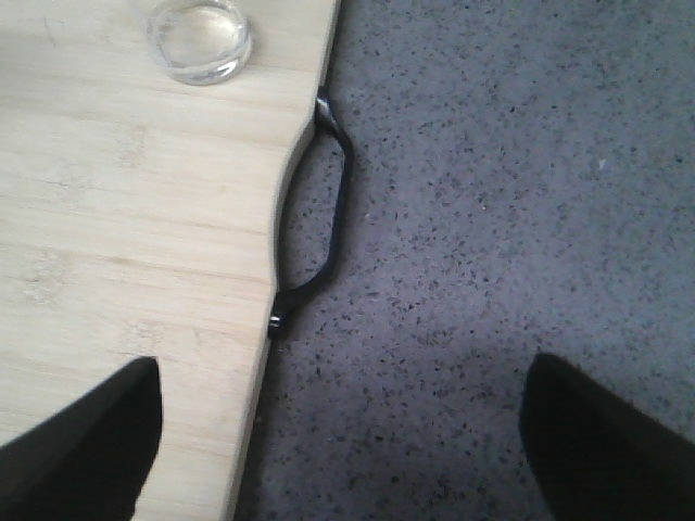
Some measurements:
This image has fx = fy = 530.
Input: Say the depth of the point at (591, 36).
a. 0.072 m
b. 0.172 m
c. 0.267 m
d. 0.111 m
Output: c
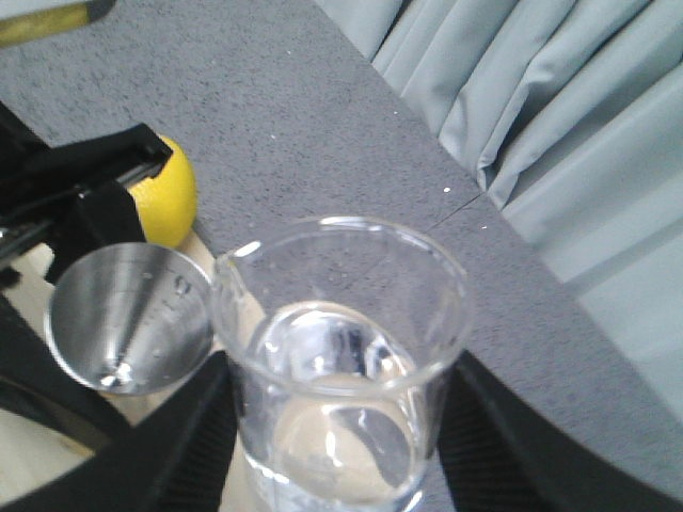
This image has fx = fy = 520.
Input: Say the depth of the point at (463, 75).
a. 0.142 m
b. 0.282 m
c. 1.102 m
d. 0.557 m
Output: d
